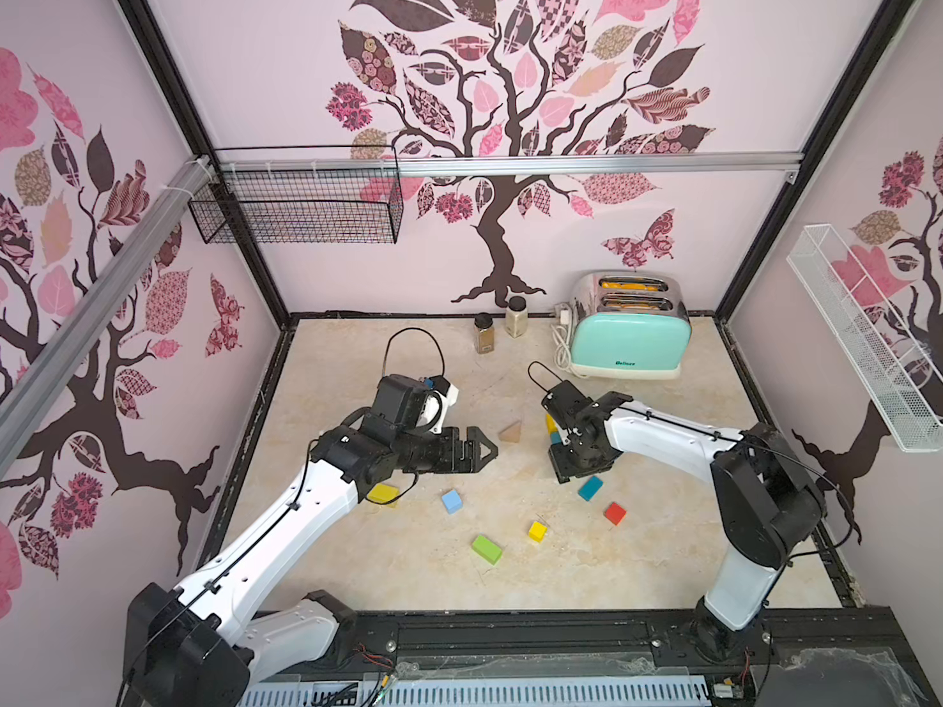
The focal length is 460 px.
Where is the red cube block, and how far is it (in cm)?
(614, 512), 89.6 cm
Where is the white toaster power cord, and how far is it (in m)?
(563, 313), 1.089 m
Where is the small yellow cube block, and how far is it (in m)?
(538, 531), 0.857 m
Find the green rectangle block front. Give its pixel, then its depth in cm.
(486, 547), 84.3 cm
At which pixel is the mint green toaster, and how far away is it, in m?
(627, 326), 0.994 m
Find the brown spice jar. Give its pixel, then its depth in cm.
(485, 336), 111.1 cm
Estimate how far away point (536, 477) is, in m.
0.949
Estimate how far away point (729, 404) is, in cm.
106.1
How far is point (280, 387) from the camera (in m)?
1.099
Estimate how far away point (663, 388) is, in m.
1.086
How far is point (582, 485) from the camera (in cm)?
93.2
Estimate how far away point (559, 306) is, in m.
1.205
